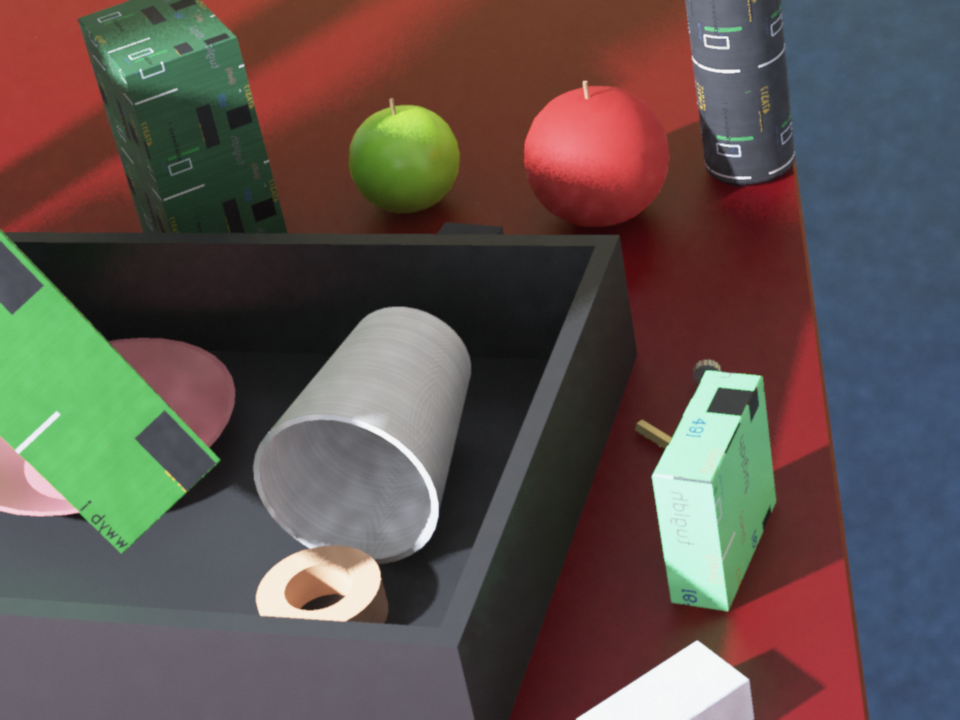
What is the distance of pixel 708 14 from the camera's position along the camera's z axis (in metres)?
1.134

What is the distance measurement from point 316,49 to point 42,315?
651 mm

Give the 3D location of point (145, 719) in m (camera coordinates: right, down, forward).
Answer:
(-0.145, 0.156, 0.886)

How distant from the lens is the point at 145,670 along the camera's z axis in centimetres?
86.6

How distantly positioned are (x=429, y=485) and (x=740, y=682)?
176mm

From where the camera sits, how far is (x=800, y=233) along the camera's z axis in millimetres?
1146

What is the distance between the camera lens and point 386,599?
0.941m

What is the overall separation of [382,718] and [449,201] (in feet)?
1.531

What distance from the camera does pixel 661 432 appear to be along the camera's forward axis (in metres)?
1.009

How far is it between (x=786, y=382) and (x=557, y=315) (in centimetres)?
12.3

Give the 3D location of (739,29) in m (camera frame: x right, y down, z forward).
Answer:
(0.144, -0.184, 1.134)

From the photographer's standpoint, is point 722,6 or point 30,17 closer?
point 722,6

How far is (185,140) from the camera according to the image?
1.136 m

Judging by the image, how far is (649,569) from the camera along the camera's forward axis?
93.7cm

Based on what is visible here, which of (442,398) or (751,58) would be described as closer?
(442,398)

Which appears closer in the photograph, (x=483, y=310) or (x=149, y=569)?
(x=149, y=569)

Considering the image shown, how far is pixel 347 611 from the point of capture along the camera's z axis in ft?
3.002

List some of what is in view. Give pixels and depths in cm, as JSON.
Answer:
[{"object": "box", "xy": [182, 118], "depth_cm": 112.9}]
